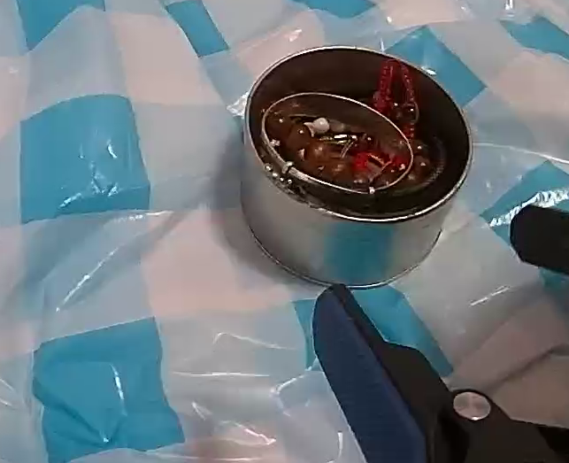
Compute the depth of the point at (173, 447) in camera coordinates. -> 0.183 m.
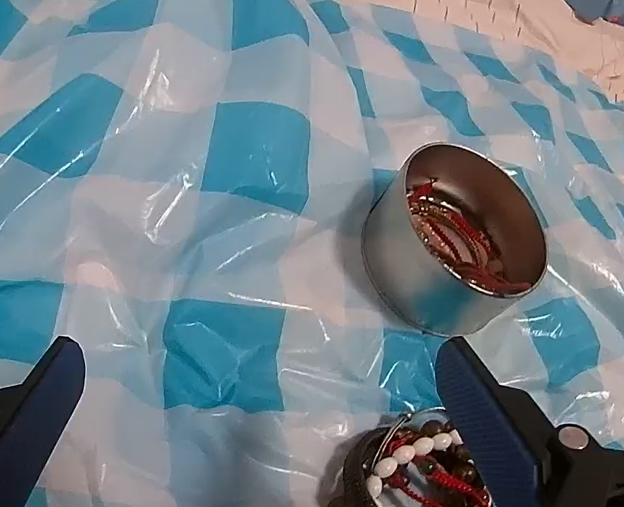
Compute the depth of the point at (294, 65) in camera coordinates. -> 0.238 m.
